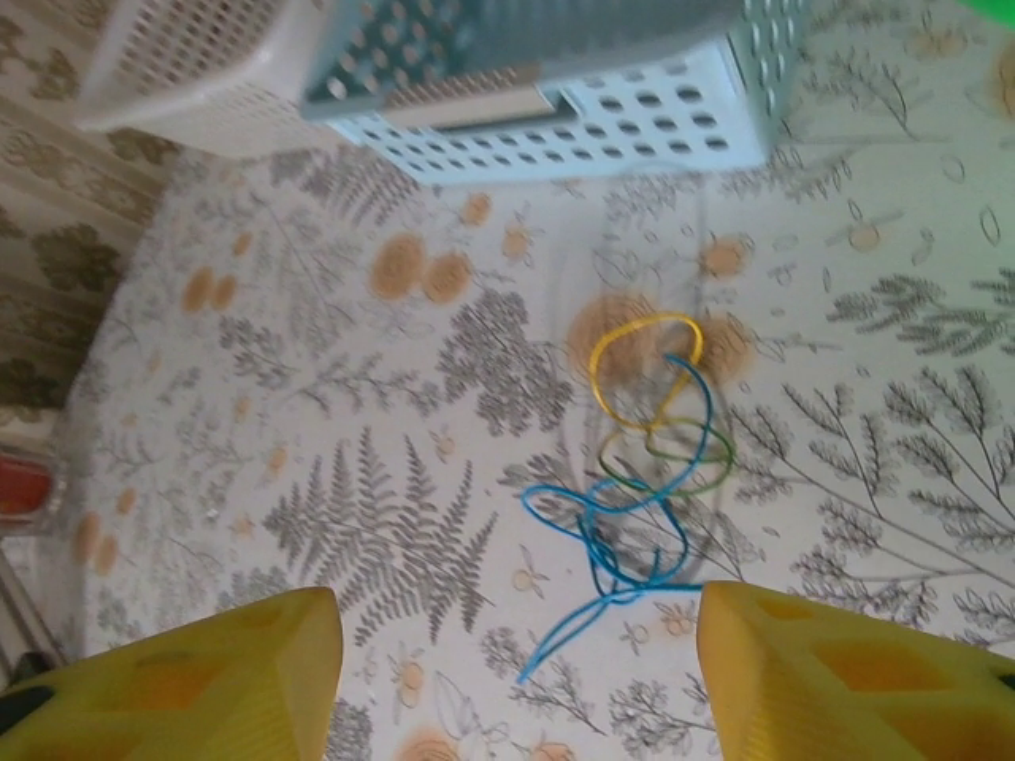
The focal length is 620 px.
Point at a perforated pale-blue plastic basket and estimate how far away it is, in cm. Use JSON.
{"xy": [470, 91], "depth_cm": 22.2}
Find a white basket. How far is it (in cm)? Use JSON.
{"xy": [238, 67], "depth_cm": 28.9}
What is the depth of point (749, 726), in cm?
7.7
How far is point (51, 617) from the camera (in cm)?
44.9
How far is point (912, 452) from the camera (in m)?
0.19
